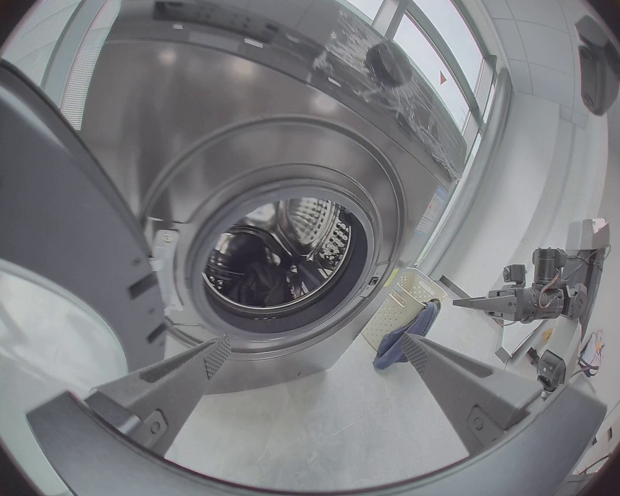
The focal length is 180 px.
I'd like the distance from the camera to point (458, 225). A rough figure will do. 172 cm
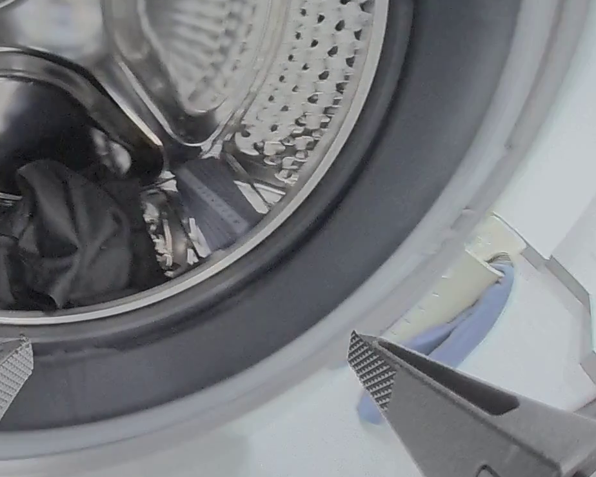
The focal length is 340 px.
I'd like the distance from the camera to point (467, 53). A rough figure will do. 13 cm
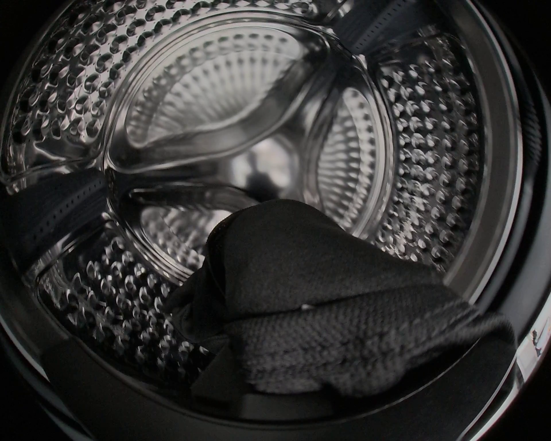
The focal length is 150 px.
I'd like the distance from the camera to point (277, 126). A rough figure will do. 17 cm
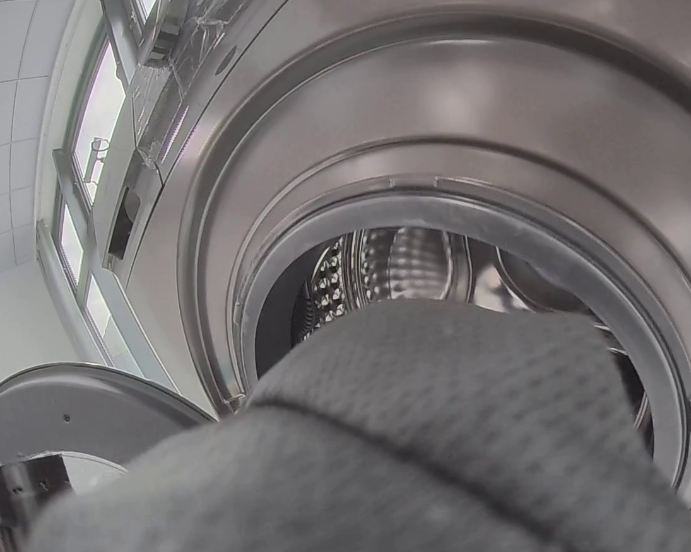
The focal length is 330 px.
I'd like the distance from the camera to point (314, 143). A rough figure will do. 17 cm
